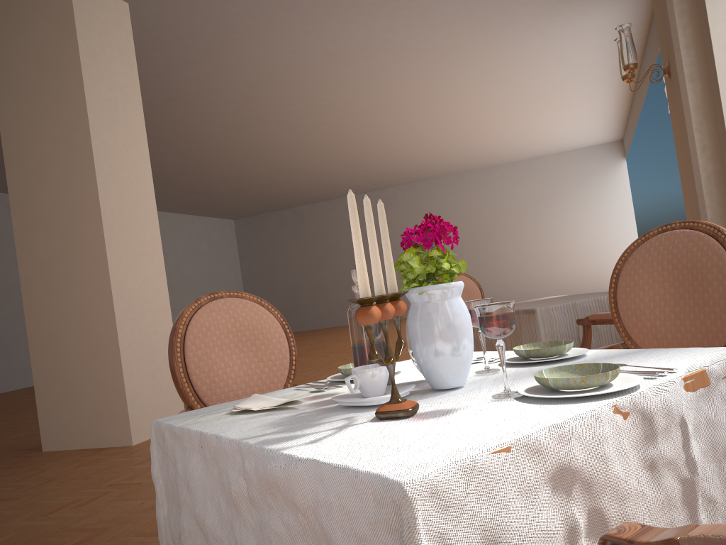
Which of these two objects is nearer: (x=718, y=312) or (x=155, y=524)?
(x=718, y=312)

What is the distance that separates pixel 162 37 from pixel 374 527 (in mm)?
7332

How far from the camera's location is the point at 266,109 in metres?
9.99

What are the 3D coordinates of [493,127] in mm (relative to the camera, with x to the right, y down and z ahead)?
(2790, -3256, 13409)

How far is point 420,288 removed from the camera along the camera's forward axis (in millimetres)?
1033

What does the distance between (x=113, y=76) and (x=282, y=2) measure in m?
2.28

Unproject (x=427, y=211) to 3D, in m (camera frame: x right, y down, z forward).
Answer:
(1.92, -2.07, 18.85)

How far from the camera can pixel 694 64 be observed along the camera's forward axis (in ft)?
11.6

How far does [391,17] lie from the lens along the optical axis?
7.30m

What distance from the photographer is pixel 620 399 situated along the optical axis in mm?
800

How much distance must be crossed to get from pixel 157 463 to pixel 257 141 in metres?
11.1

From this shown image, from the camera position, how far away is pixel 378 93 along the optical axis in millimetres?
10003

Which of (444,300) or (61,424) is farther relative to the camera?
(61,424)

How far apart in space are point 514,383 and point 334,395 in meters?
0.34

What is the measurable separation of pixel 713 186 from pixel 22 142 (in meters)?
4.91

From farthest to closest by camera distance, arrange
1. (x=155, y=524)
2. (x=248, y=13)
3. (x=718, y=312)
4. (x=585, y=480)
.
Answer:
1. (x=248, y=13)
2. (x=155, y=524)
3. (x=718, y=312)
4. (x=585, y=480)

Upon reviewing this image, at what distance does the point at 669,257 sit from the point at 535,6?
6.85 meters

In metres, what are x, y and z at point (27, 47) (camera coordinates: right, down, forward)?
(-2.63, -1.82, 4.92)

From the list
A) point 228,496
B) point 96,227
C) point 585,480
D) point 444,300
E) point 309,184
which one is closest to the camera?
point 585,480

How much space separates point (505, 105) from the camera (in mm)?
11805

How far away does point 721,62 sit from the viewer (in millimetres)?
3334

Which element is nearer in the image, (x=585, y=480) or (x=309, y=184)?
(x=585, y=480)

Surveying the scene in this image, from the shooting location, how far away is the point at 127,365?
4.75 metres
